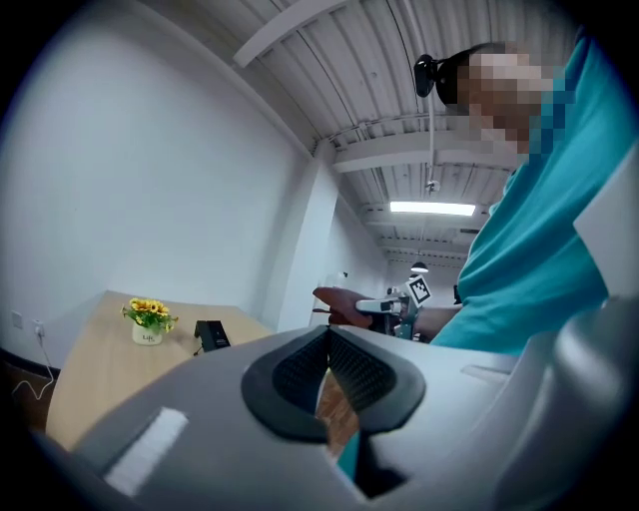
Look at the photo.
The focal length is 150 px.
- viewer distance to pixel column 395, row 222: 3.01 m.
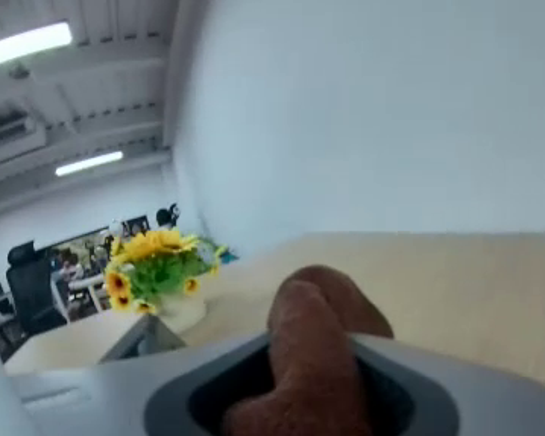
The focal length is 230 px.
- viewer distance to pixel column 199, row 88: 1.70 m.
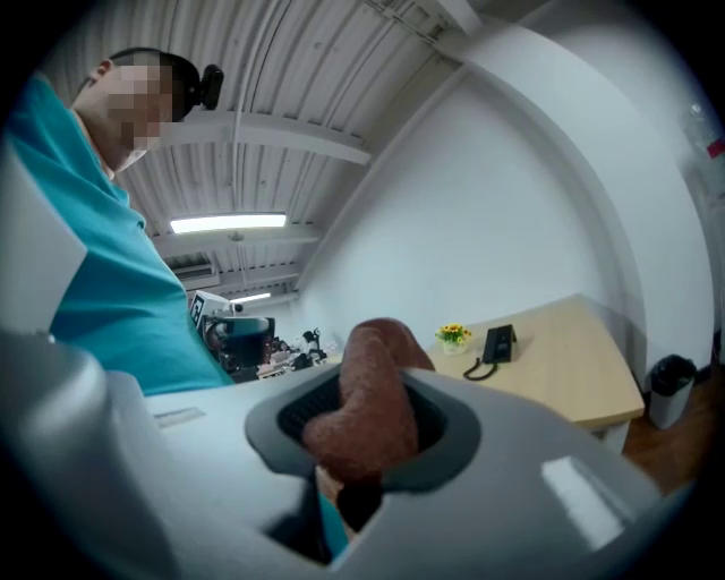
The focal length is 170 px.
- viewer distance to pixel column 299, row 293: 5.00 m.
